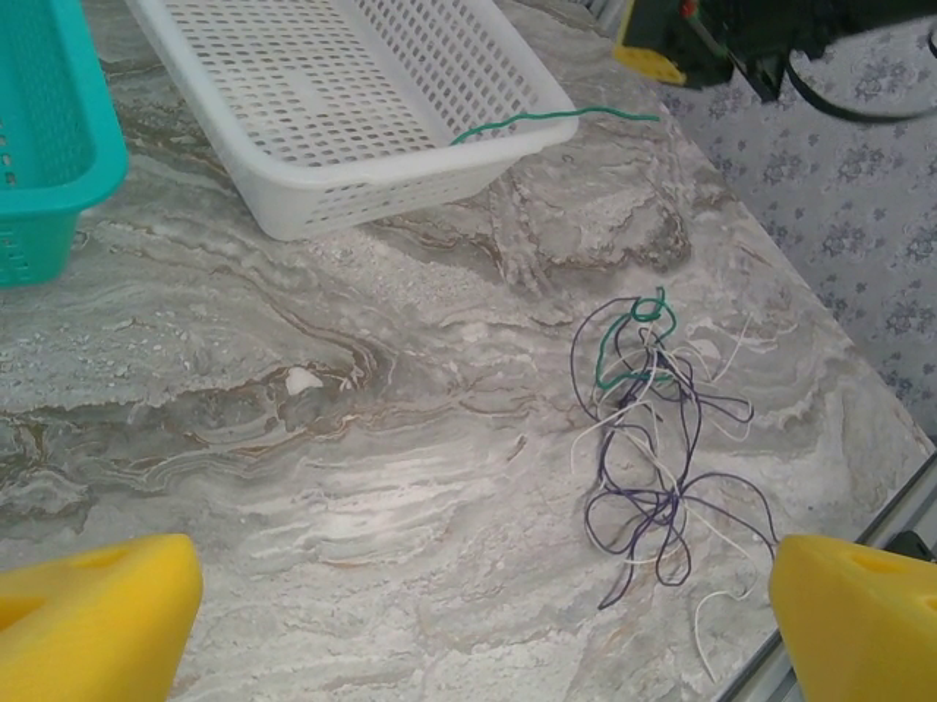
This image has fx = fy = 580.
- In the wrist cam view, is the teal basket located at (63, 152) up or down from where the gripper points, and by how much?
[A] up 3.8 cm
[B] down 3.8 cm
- [A]
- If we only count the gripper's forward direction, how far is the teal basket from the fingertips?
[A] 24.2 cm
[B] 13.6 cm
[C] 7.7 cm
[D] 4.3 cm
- [A]
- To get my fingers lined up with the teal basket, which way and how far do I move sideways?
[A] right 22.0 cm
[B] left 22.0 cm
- [B]
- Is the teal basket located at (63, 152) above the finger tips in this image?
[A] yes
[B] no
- [A]
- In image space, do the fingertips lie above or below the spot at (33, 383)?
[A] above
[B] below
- [B]
